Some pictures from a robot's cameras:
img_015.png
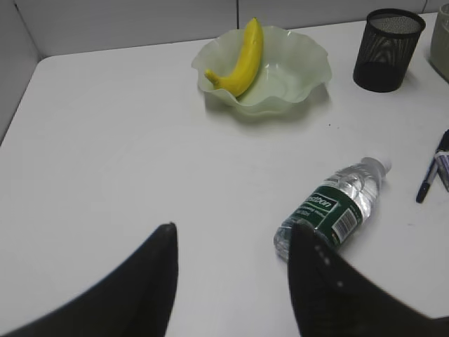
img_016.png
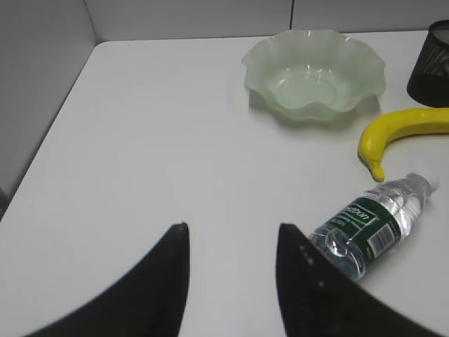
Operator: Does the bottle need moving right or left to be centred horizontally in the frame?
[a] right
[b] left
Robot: [b] left
